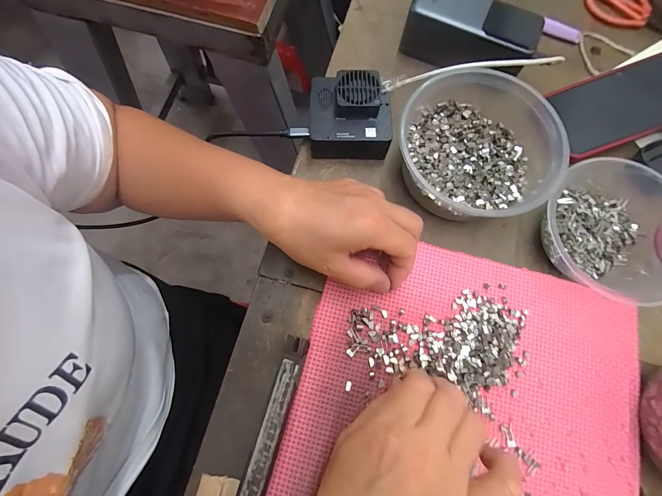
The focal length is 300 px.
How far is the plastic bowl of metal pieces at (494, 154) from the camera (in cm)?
28.0
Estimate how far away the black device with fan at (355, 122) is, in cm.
29.8
